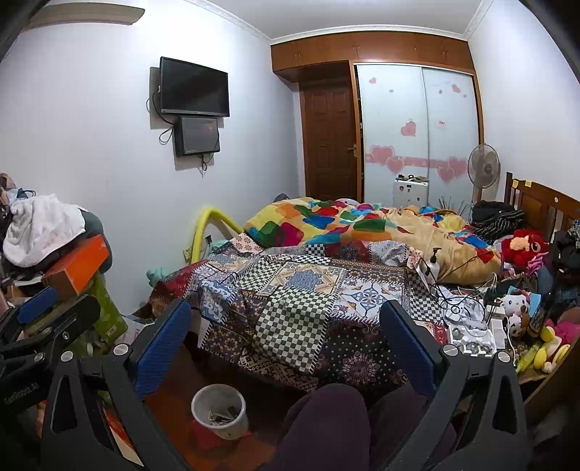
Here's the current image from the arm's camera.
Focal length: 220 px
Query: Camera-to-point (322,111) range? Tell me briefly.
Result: 2.83 meters, roughly.
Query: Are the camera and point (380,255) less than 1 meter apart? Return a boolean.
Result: true
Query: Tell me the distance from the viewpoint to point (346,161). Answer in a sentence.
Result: It's roughly 2.98 meters from the lens.
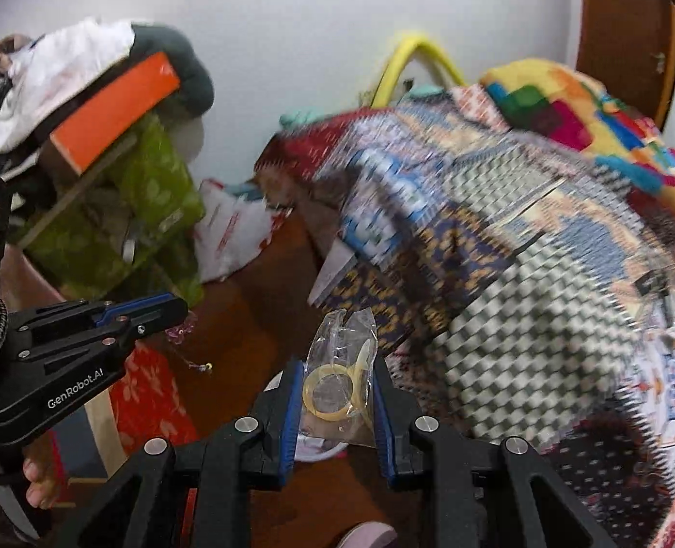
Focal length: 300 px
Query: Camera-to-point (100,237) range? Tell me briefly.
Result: 0.50 meters, roughly.
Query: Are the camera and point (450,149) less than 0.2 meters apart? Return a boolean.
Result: false
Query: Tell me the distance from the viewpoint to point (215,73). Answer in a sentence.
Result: It's roughly 0.78 meters from the lens.
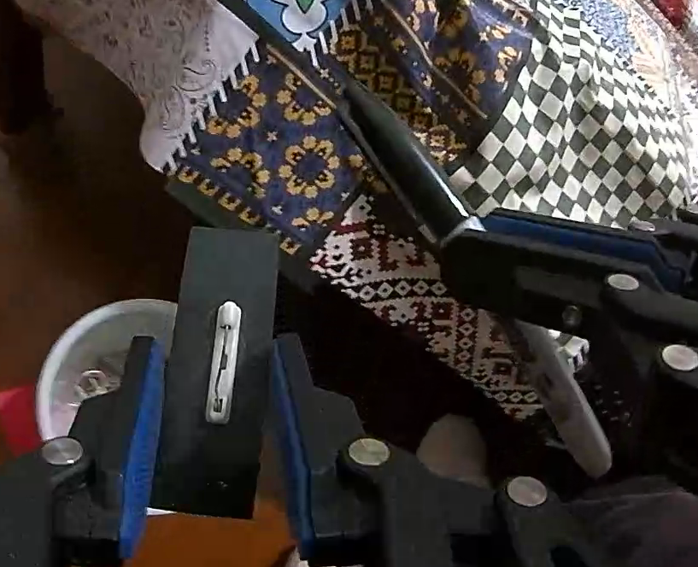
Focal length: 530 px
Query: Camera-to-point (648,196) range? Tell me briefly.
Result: 0.37 meters, roughly.
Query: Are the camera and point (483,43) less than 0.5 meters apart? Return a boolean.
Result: true
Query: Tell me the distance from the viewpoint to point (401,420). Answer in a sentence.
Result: It's roughly 0.71 meters from the lens.
